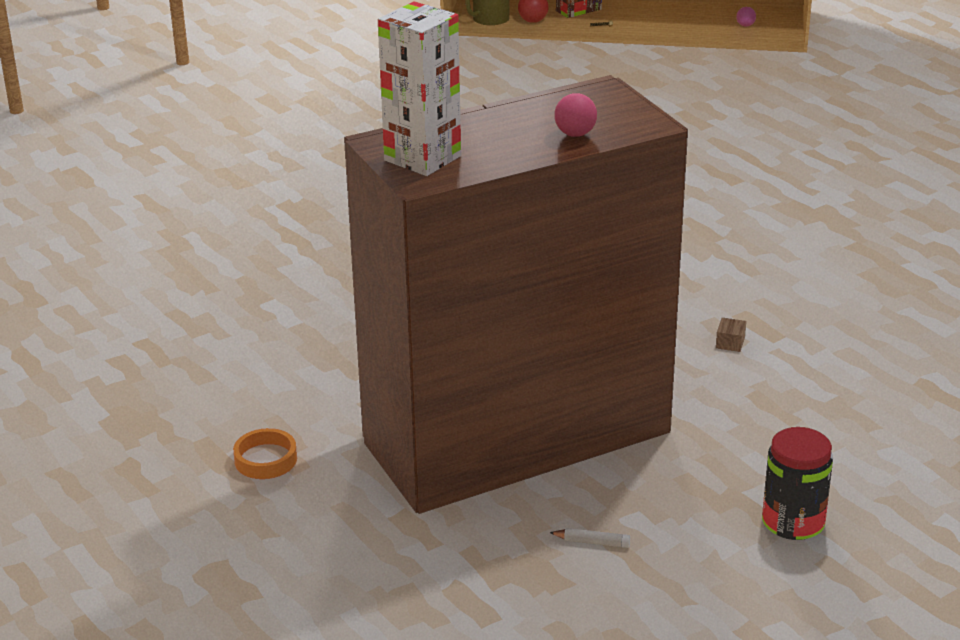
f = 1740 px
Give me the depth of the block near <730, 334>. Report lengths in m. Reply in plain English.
Maybe 2.76 meters.

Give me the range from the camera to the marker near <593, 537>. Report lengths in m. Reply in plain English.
I'd say 2.37 meters.

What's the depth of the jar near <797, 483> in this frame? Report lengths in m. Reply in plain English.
It's 2.32 meters away.

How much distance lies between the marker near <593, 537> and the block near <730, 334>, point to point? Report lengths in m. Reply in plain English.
Roughly 0.53 meters in a straight line.

